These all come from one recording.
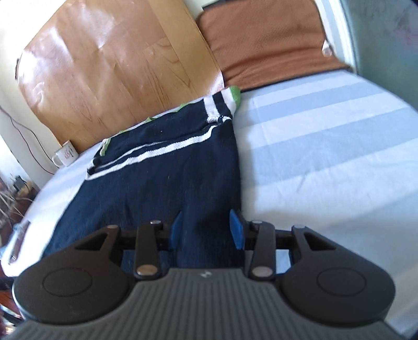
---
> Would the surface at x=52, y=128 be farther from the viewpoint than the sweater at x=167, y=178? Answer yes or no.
Yes
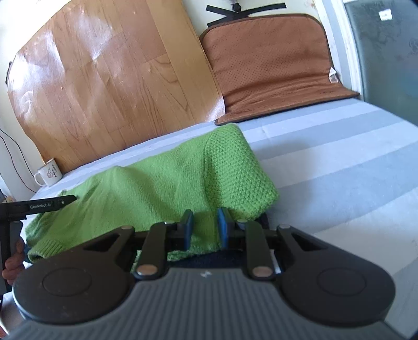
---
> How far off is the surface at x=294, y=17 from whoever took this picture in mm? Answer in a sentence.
Relative to the camera, the surface at x=294, y=17 sits at a depth of 359 millimetres.
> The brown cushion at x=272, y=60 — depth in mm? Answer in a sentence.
From the look of it, the brown cushion at x=272, y=60 is 418 millimetres from the camera.
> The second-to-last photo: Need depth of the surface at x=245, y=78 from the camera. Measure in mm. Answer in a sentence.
The surface at x=245, y=78 is at a depth of 482 millimetres.
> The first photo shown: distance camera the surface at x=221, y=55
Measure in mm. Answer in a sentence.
Measured from the camera, the surface at x=221, y=55 is 459 millimetres away.
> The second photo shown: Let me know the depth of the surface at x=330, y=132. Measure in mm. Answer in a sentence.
The surface at x=330, y=132 is at a depth of 236 millimetres.
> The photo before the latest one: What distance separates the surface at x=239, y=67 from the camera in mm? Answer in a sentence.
From the lens, the surface at x=239, y=67 is about 476 millimetres away.
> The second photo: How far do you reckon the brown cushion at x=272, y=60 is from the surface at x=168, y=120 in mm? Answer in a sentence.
distance from the brown cushion at x=272, y=60 to the surface at x=168, y=120 is roughly 324 millimetres
